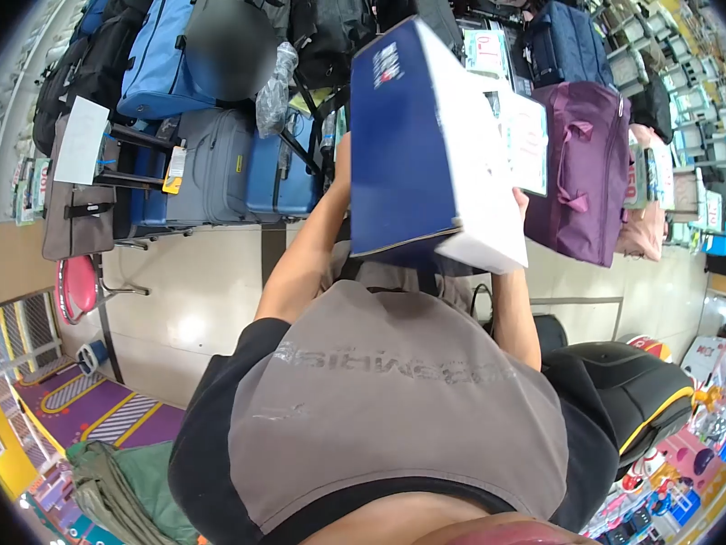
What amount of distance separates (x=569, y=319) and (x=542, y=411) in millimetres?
2191

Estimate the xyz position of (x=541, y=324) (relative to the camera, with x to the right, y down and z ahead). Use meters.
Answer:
(1.188, 0.347, 1.569)

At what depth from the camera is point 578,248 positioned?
0.592 m

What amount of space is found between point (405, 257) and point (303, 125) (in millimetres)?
594

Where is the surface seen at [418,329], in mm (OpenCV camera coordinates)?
(62, 63, 304)

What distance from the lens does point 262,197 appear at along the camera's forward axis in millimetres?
827

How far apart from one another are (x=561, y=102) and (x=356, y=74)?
63.0 centimetres

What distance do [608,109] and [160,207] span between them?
1.545 metres

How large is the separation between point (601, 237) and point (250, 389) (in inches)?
33.63

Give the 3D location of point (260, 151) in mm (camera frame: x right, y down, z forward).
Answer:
(-335, -390, 806)

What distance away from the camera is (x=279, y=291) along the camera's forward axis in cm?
36.5

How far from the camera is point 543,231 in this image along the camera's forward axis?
0.673m

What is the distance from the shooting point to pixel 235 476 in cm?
13.2

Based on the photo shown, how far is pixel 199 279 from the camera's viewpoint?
170.7cm

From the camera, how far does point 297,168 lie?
80.1 centimetres

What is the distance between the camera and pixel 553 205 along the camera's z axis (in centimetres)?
62.0

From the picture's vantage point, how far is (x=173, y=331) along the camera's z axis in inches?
72.63

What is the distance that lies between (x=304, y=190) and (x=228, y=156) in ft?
1.031
